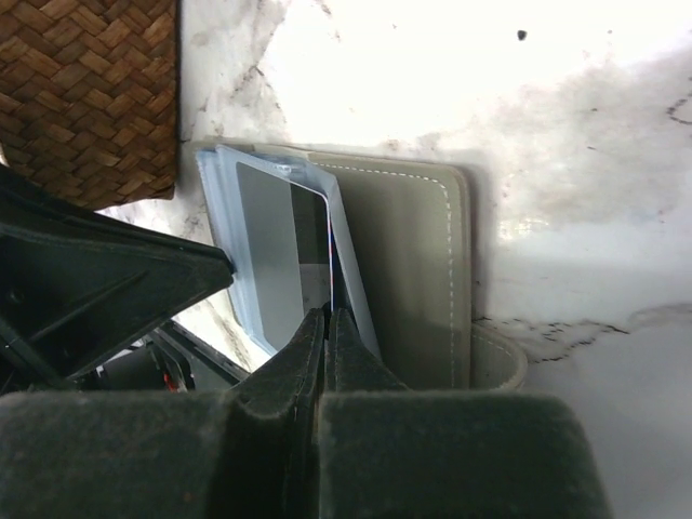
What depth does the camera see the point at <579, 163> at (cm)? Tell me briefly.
In this image, the depth of the point at <579, 163> is roughly 7.8 centimeters.
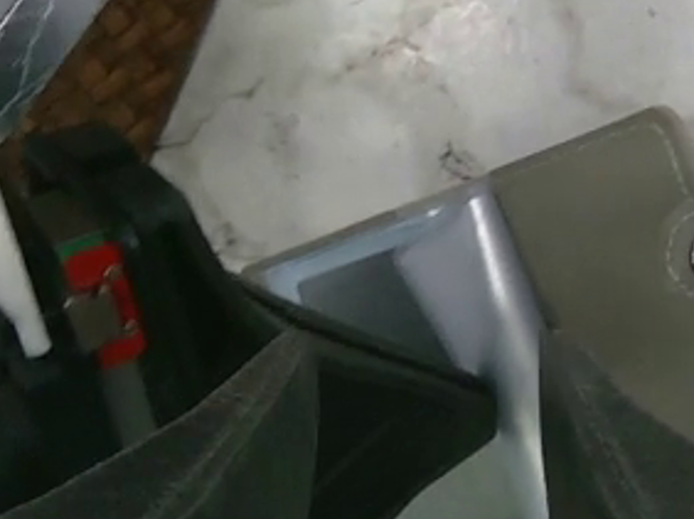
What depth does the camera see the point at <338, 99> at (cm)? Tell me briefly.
In this image, the depth of the point at <338, 99> is roughly 28.5 centimeters.
